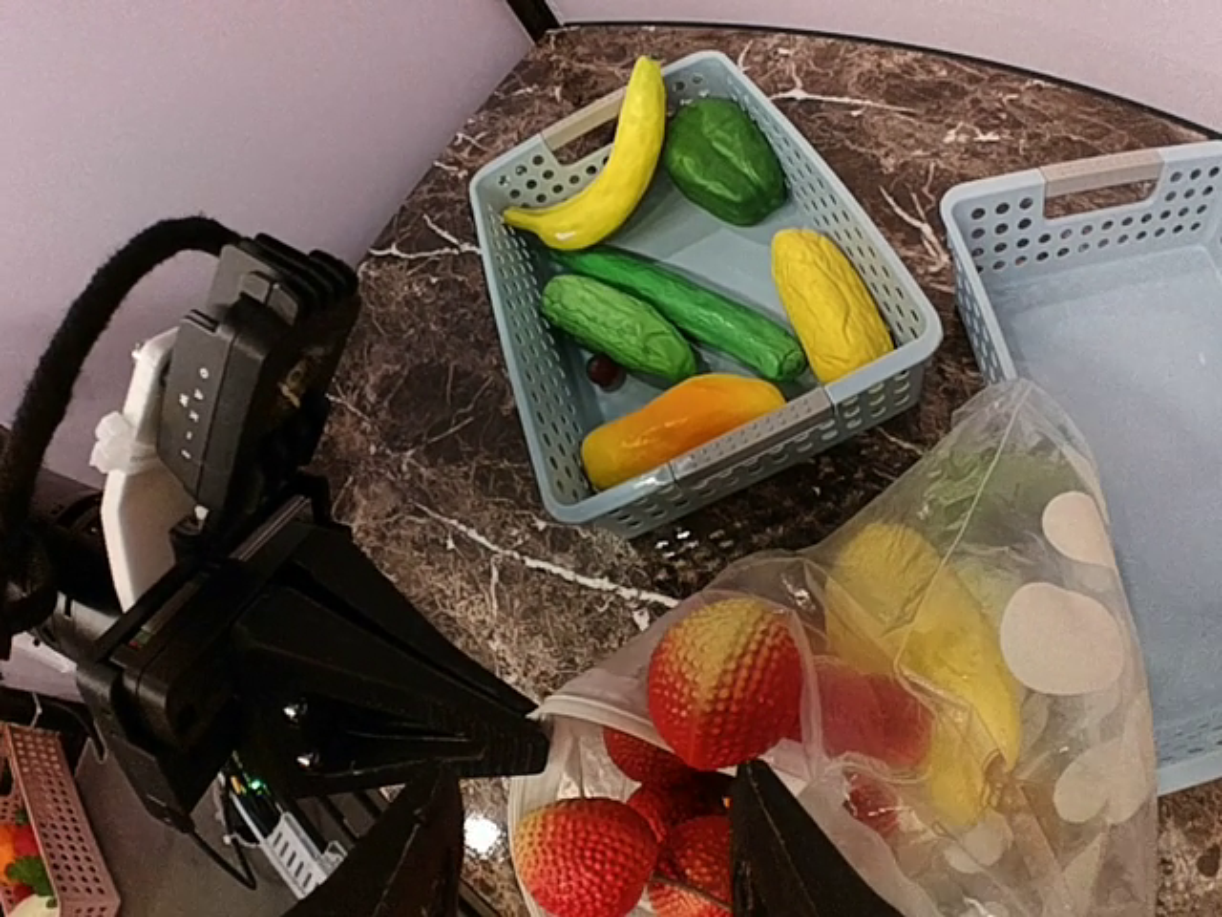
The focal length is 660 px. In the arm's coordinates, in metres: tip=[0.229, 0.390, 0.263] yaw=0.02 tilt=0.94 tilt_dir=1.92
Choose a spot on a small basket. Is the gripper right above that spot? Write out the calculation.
Small basket: pixel (669, 230)
Spot straight below the gripper: (680, 774)
Offset right in the picture ~ -0.047 m
Offset up in the picture ~ 0.347 m
Picture right, in the arm's axes = (cos(yaw), sin(yaw)) = (cos(0.02), sin(0.02)) = (1.000, 0.020)
Picture up, in the arm's axes = (-sin(yaw), cos(yaw)) = (-0.020, 1.000)
Move = offset right * picture right + offset up * picture up = -0.047 * (1.000, 0.020) + 0.347 * (-0.020, 1.000) = (-0.054, 0.346) m
New position = tip + move = (0.229, 0.390) + (-0.054, 0.346) = (0.175, 0.736) m
Length of the move = sqrt((-0.054)**2 + 0.346**2) = 0.350 m
Lined up (within 0.02 m)? 0.350 >= 0.02, so no
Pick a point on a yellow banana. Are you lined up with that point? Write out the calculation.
Yellow banana: pixel (587, 218)
Spot straight below the gripper: (680, 774)
Offset right in the picture ~ -0.093 m
Offset up in the picture ~ 0.337 m
Picture right, in the arm's axes = (cos(yaw), sin(yaw)) = (cos(0.02), sin(0.02)) = (1.000, 0.020)
Picture up, in the arm's axes = (-sin(yaw), cos(yaw)) = (-0.020, 1.000)
Move = offset right * picture right + offset up * picture up = -0.093 * (1.000, 0.020) + 0.337 * (-0.020, 1.000) = (-0.100, 0.335) m
New position = tip + move = (0.229, 0.390) + (-0.100, 0.335) = (0.129, 0.725) m
Length of the move = sqrt((-0.100)**2 + 0.335**2) = 0.350 m
Lined up (within 0.02 m)? 0.350 >= 0.02, so no
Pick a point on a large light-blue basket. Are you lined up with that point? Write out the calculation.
Large light-blue basket: pixel (1096, 304)
Spot straight below the gripper: (680, 774)
Offset right in the picture ~ 0.219 m
Offset up in the picture ~ 0.217 m
Picture right, in the arm's axes = (cos(yaw), sin(yaw)) = (cos(0.02), sin(0.02)) = (1.000, 0.020)
Picture up, in the arm's axes = (-sin(yaw), cos(yaw)) = (-0.020, 1.000)
Move = offset right * picture right + offset up * picture up = 0.219 * (1.000, 0.020) + 0.217 * (-0.020, 1.000) = (0.215, 0.221) m
New position = tip + move = (0.229, 0.390) + (0.215, 0.221) = (0.444, 0.611) m
Length of the move = sqrt(0.215**2 + 0.221**2) = 0.308 m
Lined up (within 0.02 m)? 0.308 >= 0.02, so no
